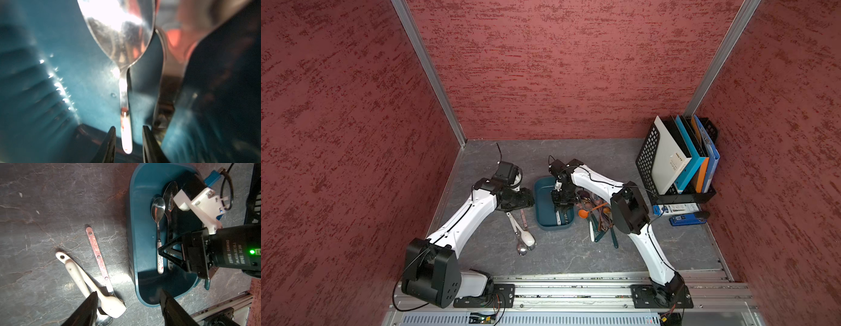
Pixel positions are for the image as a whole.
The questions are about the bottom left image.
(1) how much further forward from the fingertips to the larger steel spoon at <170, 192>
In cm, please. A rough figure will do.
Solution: 17 cm.
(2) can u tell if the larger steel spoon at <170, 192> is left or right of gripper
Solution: Right.
